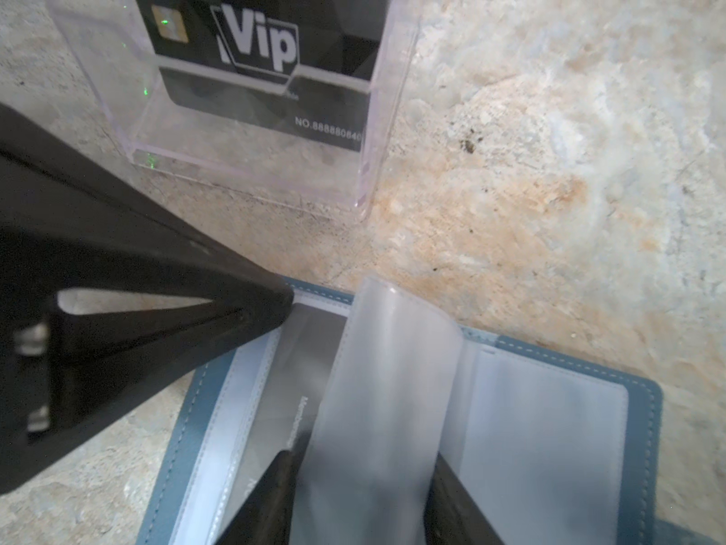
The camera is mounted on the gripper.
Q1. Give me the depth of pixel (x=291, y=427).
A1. 3.9 inches

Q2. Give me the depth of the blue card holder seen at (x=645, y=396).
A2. 4.2 inches

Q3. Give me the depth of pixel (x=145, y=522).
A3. 3.7 inches

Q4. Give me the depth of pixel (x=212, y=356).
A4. 3.6 inches

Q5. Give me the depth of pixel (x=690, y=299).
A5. 4.7 inches

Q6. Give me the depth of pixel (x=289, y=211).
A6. 5.0 inches

